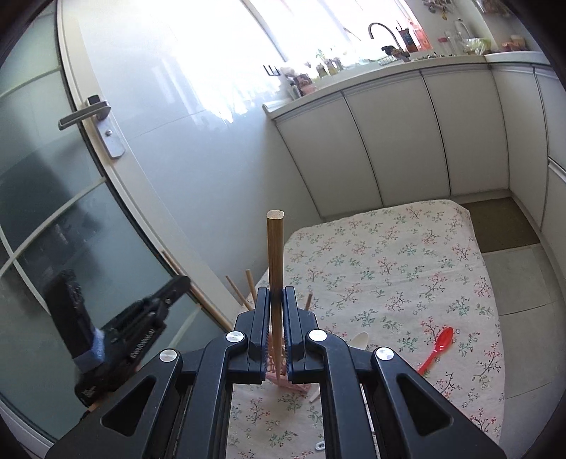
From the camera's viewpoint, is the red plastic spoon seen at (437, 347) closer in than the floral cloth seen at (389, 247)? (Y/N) Y.
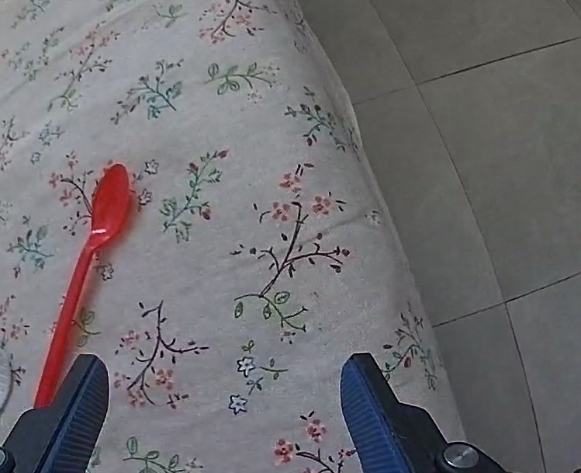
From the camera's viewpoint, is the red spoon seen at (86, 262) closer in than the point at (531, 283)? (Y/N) Y.
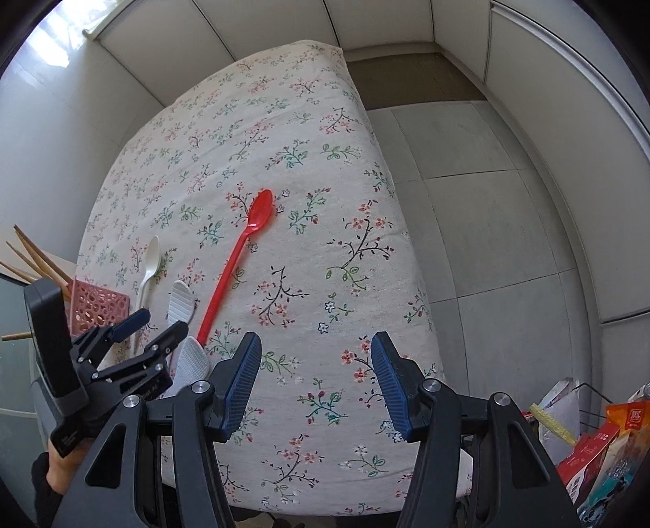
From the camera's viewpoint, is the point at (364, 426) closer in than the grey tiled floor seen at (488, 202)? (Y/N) Y.
